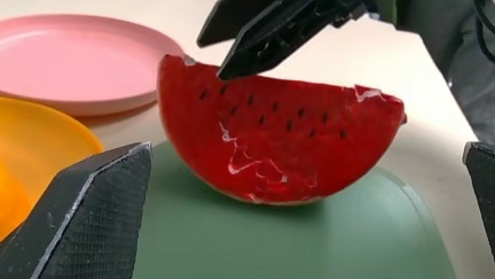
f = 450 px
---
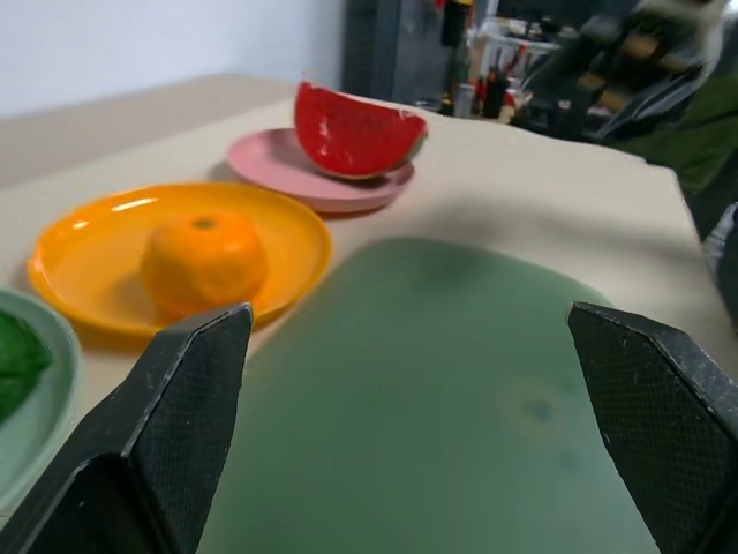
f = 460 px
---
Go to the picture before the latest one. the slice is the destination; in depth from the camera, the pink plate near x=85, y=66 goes closer
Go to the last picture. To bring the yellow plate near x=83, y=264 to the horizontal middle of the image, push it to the right.
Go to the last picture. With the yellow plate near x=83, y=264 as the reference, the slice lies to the right in the picture.
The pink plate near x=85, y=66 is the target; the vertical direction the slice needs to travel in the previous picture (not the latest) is up.
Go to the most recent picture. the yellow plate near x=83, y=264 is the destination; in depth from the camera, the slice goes closer
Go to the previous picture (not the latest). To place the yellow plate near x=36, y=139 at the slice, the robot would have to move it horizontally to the right in the image.
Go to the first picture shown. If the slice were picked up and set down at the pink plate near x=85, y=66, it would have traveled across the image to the left.
